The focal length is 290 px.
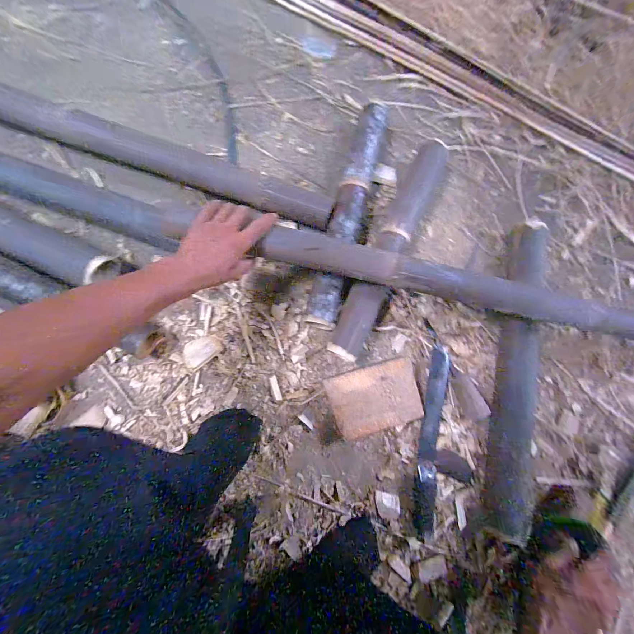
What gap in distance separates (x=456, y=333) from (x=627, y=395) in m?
0.409

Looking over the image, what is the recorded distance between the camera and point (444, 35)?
680 mm

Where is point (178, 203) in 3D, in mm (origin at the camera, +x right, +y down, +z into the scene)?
(-269, -220, 555)

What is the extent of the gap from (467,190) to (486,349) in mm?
361

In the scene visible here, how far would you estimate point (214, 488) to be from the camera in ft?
1.614

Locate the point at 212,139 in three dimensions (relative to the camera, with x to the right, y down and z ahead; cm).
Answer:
(-21.8, -37.1, 59.7)

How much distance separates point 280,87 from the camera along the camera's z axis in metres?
0.637

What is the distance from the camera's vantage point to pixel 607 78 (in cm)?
64.6

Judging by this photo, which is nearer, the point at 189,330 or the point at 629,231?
the point at 189,330

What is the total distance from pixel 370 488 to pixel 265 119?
0.781 meters

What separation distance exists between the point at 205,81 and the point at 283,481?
0.841 meters

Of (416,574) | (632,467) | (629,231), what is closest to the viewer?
(416,574)

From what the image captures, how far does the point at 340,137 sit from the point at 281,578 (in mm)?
855

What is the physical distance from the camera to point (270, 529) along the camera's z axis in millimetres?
499

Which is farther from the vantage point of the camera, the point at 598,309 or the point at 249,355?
the point at 598,309

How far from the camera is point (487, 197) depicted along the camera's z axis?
0.654m

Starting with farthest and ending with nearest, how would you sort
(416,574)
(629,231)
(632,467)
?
(629,231) → (632,467) → (416,574)

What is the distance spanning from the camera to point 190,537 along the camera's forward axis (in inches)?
18.13

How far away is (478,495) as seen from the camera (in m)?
0.536

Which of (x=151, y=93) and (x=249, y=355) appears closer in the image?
(x=249, y=355)

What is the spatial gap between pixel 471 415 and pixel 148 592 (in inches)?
23.80

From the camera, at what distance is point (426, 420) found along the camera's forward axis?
21.78 inches

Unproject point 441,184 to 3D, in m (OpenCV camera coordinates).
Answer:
(0.278, -0.295, 0.637)
